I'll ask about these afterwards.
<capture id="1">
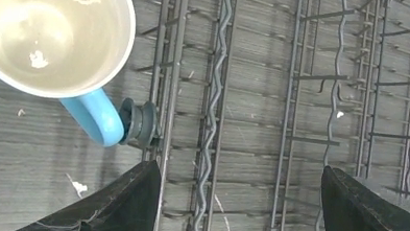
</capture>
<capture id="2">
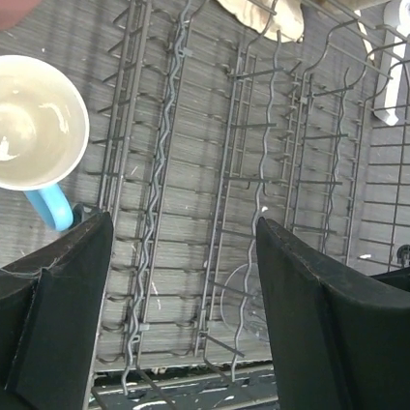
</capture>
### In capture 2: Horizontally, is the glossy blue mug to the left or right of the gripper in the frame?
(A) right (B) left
B

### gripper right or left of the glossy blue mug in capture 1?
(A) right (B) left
A

